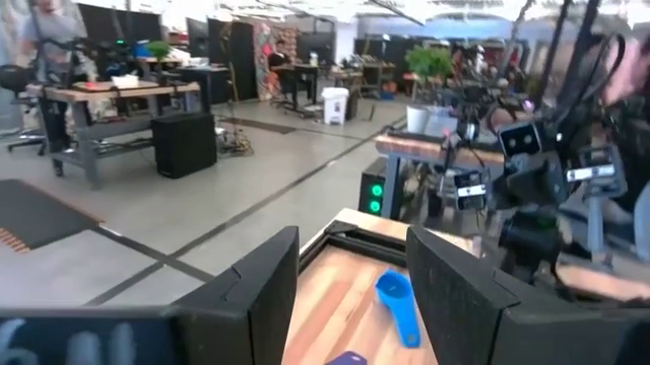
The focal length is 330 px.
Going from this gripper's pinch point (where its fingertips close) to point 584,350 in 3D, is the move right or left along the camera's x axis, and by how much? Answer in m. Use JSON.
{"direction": "right", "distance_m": 0.024}

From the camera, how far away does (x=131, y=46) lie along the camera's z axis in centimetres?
335.3

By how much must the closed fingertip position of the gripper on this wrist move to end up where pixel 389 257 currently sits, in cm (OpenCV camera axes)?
(11.6, 12.7, 55.8)

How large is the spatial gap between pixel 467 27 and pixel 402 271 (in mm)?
5292

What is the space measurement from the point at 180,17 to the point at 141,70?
1.370 meters

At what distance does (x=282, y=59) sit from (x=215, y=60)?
1.423 meters

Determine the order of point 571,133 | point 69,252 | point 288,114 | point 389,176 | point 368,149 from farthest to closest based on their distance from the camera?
point 288,114
point 368,149
point 69,252
point 389,176
point 571,133

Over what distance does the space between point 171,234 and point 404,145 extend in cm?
174.1

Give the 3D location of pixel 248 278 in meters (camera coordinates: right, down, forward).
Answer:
(-0.016, 0.019, 0.068)

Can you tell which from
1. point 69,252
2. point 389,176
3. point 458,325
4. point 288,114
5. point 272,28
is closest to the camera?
point 458,325

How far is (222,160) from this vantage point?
3.938 metres

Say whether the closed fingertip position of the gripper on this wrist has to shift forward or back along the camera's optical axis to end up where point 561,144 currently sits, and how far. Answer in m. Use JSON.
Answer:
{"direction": "forward", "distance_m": 0.298}

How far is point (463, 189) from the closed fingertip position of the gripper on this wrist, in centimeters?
39.7

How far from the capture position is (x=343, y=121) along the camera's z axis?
575.4 cm

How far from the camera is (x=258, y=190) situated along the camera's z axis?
10.408ft

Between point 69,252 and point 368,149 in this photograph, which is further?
point 368,149

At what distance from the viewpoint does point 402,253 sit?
0.669 m

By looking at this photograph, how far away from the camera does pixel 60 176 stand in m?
3.181

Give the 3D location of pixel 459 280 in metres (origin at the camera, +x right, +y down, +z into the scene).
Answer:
(0.030, 0.021, 0.073)

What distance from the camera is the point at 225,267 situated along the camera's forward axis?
2.031 m

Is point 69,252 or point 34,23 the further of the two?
point 34,23

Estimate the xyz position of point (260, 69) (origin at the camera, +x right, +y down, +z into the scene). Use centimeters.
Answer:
(-116.5, -202.7, 573.4)

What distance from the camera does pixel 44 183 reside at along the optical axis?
2.997m

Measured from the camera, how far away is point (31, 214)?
2.451m

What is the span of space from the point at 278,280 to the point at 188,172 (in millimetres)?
3653

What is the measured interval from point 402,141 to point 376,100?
14.566ft

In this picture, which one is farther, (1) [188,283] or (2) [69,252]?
(2) [69,252]
